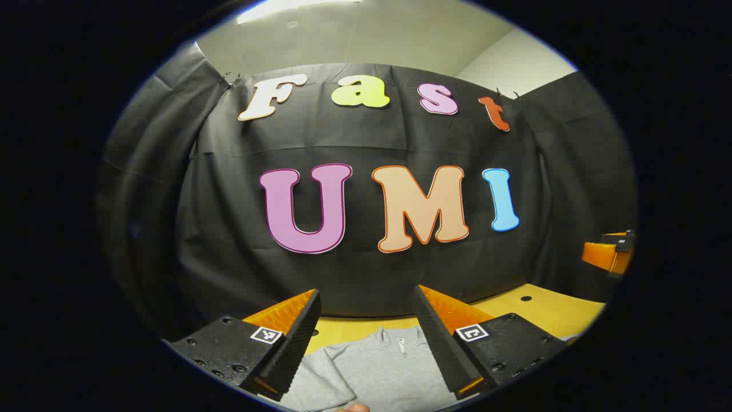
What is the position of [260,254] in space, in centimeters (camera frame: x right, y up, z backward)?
(-36.3, -18.2, -54.1)

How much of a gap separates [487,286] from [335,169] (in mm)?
761

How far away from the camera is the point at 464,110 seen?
2.001 feet

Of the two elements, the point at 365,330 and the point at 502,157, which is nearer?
the point at 365,330

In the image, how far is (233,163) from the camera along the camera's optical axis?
0.535 m

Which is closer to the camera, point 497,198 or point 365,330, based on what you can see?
point 365,330

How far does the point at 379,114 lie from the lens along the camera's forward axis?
59.9cm

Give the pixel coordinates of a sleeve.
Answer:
[320,384]

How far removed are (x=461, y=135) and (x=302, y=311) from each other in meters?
0.773

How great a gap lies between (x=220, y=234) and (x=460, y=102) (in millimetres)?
1157

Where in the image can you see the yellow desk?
(543, 309)

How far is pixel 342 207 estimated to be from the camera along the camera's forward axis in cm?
56.2

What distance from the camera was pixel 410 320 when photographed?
1.774 feet

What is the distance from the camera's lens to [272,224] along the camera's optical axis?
55.1cm

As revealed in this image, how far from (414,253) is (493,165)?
0.524 metres

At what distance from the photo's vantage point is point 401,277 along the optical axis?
57.7 cm

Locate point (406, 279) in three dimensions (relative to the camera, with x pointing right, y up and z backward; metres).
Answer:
(0.143, -0.278, -0.577)

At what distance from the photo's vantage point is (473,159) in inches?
23.55
